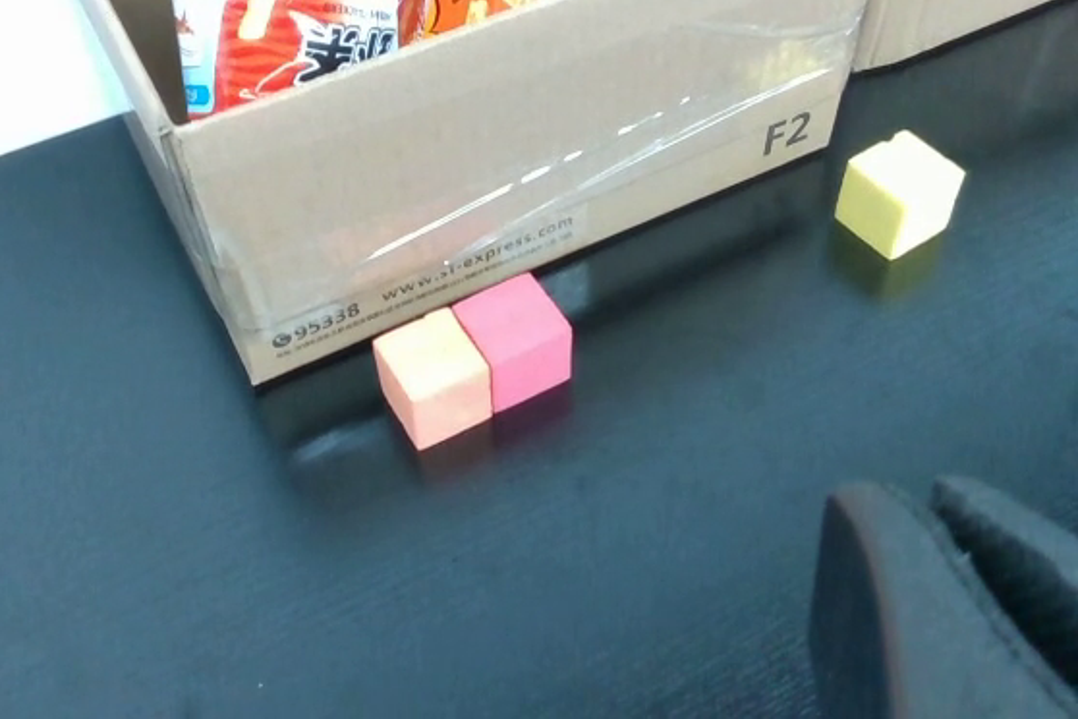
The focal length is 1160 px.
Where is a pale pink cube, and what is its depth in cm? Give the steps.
Pixel: (512, 321)
Edge pixels: (498, 287), (542, 394)
Span in the image = √((542 − 498)² + (394 − 287)²) = 116 px
True span ≈ 5.0 cm
Distance = focal length × true span ÷ span in the image = 1160 × 5.0 ÷ 116 = 50.0 cm
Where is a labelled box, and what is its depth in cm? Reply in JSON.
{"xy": [340, 205], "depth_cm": 44.6}
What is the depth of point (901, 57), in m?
0.617
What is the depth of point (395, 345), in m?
0.477
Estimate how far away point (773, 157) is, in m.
0.572
